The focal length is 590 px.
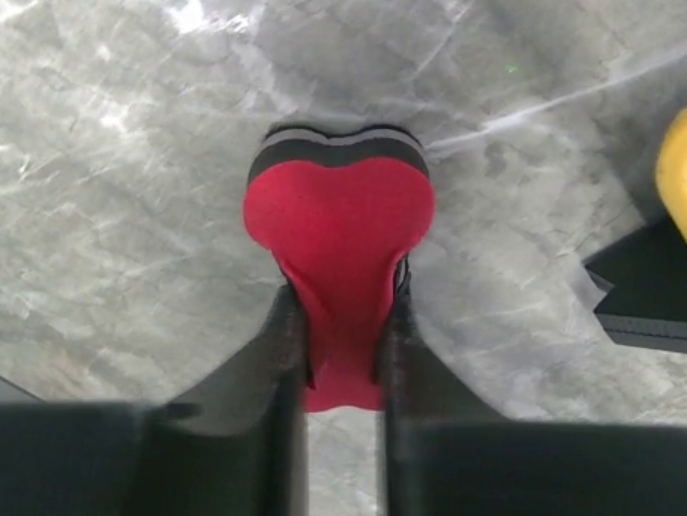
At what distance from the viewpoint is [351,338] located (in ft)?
0.430

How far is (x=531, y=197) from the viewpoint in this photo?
0.136 metres

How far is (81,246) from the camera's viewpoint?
0.147 m

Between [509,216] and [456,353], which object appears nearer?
[509,216]

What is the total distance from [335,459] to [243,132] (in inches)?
4.51

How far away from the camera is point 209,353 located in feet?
0.548

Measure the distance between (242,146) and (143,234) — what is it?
3.5 cm

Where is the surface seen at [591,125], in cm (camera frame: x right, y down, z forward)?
(5.5, -2.9, 12.5)

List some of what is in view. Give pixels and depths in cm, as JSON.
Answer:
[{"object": "red eraser", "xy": [336, 222], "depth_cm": 11.5}, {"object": "table", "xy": [81, 95], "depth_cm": 12.5}]

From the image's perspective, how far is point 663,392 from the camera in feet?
0.566

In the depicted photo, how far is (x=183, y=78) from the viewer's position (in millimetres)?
122

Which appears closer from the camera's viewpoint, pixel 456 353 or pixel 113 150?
pixel 113 150

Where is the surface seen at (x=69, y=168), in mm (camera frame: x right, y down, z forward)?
(-62, -20, 135)

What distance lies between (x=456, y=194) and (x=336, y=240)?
35mm

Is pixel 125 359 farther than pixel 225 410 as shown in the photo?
Yes

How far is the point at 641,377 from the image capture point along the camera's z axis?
16.9cm

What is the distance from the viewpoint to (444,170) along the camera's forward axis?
0.132 m
